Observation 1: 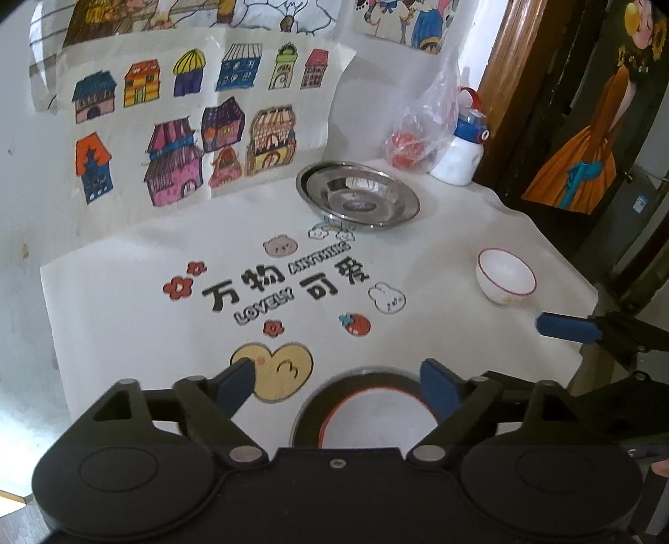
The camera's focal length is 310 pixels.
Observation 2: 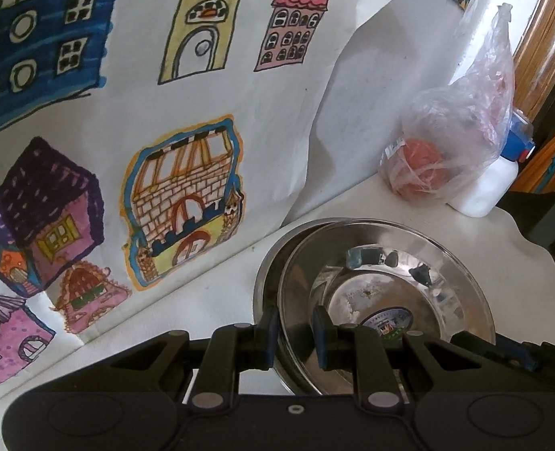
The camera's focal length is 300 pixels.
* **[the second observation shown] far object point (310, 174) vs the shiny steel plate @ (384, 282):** point (310, 174)
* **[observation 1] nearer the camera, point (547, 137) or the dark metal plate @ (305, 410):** dark metal plate @ (305, 410)
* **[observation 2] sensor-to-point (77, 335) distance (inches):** 5.8
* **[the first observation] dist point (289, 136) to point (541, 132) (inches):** 28.0
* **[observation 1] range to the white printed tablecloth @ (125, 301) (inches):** 10.2
